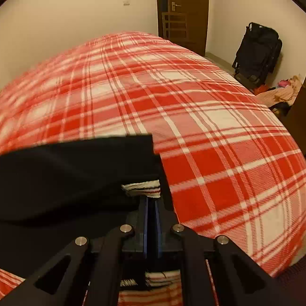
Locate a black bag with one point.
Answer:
(258, 52)

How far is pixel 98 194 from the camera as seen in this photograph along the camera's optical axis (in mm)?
139

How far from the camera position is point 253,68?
1162 mm

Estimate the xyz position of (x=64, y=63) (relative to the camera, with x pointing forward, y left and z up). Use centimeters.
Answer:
(53.1, 44.4, 46.9)

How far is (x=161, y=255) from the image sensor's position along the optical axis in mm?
60

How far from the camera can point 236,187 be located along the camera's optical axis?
0.486 ft

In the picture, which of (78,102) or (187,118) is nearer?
(187,118)

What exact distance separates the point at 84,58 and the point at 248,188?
2.458 ft

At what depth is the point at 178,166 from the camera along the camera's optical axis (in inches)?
6.64

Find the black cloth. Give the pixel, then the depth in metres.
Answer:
(53, 179), 0.152 metres

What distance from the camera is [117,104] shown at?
24.7cm

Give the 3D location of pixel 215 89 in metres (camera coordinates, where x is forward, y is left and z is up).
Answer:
(0.273, -0.136, 0.141)

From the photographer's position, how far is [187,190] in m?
0.150

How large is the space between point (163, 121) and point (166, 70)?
0.205 m

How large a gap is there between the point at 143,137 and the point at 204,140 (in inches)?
3.27

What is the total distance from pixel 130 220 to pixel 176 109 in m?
0.191

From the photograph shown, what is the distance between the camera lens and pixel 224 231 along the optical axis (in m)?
0.121

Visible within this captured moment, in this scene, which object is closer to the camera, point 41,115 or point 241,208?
point 241,208

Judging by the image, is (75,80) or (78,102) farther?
(75,80)
